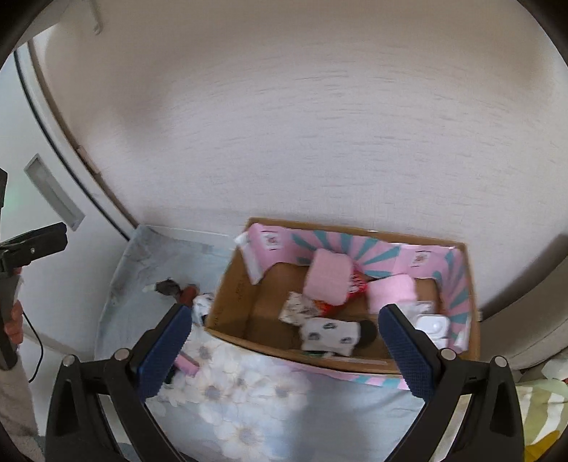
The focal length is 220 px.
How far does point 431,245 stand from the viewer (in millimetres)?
245

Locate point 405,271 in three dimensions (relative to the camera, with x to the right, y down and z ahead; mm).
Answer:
(178, 58, 285)

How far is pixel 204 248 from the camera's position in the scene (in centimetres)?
42.5

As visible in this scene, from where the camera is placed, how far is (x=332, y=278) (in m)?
0.265

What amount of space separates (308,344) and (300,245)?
13.9cm

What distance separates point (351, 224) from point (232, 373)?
0.272 meters

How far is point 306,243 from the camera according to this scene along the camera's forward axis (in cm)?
31.3

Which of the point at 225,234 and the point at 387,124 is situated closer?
the point at 387,124

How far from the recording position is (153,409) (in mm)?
234

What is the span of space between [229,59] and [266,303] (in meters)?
0.326

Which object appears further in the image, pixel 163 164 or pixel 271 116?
pixel 163 164

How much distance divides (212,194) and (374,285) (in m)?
0.272

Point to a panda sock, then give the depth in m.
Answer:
(329,337), 0.247 m

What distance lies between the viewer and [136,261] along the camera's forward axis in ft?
1.427

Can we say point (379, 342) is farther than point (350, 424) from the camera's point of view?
Yes

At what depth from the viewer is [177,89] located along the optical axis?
194mm

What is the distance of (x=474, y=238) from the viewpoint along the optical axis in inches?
9.00

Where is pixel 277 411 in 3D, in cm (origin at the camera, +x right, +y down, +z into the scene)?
(-0.8, 22.9, 21.3)
